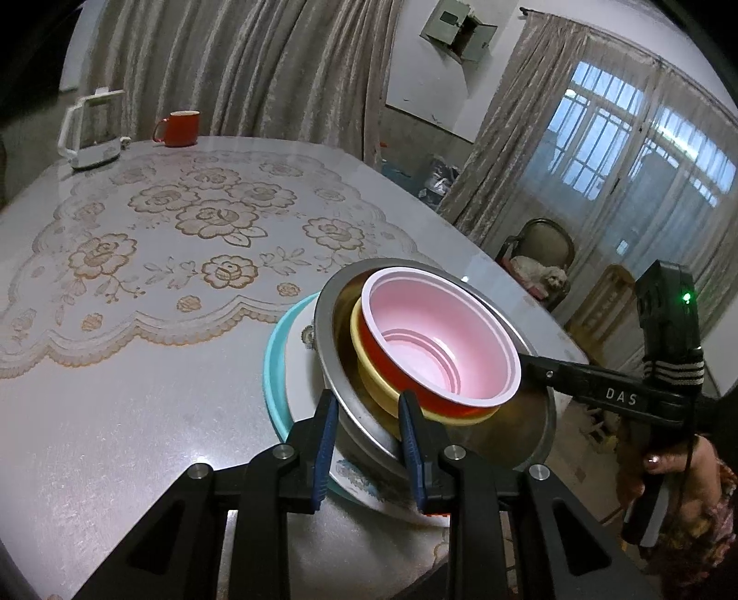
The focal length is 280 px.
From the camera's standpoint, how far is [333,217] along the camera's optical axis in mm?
405

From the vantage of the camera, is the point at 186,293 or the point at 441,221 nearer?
the point at 186,293

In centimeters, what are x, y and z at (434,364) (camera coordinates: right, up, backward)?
(4.6, -2.8, -18.8)

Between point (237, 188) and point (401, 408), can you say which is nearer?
point (401, 408)

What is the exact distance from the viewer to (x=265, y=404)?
0.173 meters

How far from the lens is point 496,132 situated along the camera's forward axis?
1853mm

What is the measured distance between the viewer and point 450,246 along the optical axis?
48.7 cm

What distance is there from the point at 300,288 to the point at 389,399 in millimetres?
177

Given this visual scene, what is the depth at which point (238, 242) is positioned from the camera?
0.285 m

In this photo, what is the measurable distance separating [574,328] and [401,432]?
2.313 meters

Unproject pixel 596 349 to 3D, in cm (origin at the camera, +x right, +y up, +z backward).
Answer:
(177.1, -20.6, -165.8)

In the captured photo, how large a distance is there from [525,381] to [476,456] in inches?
5.38

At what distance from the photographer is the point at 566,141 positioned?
1575mm

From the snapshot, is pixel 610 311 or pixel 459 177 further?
pixel 459 177

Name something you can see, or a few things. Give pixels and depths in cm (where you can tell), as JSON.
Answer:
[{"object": "nested pink bowl", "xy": [438, 342], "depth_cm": 19.9}, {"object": "metal bowl", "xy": [531, 429], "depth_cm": 15.0}, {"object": "table", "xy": [139, 393], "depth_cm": 13.8}, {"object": "steel bowl", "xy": [337, 388], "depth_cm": 11.8}, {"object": "kettle", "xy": [90, 129]}, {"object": "plate", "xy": [277, 369]}]

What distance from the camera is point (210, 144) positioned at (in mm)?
532

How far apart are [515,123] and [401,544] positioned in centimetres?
267.1

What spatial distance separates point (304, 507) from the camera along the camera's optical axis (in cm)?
6.5
